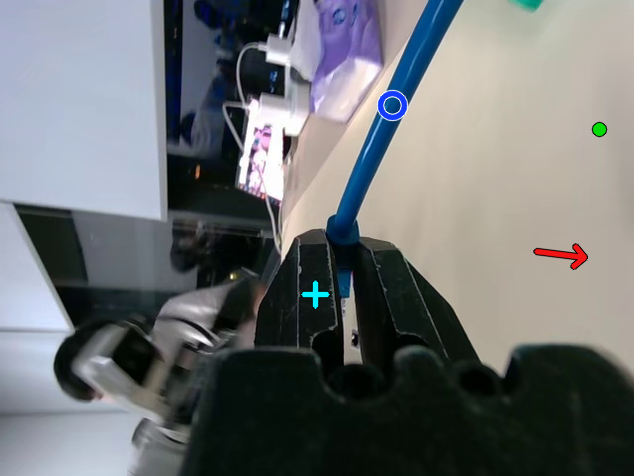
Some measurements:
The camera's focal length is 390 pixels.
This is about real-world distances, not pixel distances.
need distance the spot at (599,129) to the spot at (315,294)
approx. 15.5 centimetres
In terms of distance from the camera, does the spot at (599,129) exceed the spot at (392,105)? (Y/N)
Y
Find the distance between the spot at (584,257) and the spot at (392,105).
approx. 12.9 centimetres
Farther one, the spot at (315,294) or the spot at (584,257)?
the spot at (584,257)
